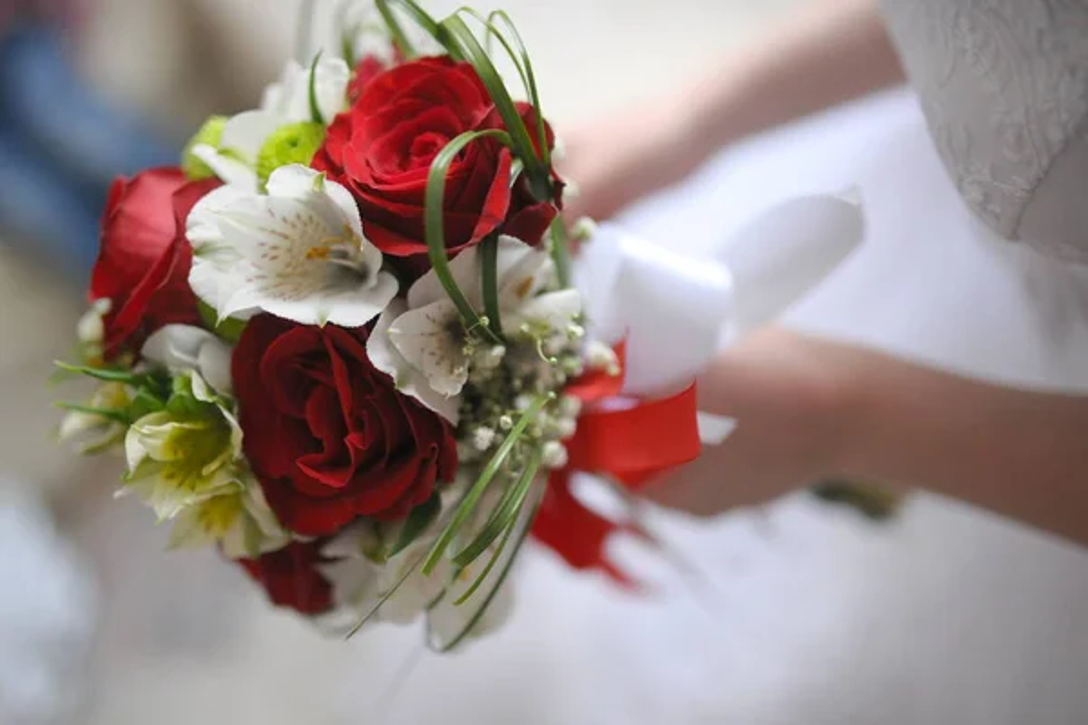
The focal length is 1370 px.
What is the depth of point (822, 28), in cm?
55.6
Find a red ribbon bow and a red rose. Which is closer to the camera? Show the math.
Red ribbon bow: pixel (613, 457), depth ≈ 47.2 cm
Red rose: pixel (410, 149), depth ≈ 41.3 cm
Compare the depths: 41.3 < 47.2
Closer: red rose
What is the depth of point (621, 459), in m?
0.469
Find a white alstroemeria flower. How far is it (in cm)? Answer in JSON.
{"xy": [445, 327], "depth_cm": 42.0}
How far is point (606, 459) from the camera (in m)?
0.475
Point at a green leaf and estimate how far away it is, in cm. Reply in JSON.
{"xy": [439, 220], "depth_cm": 38.7}
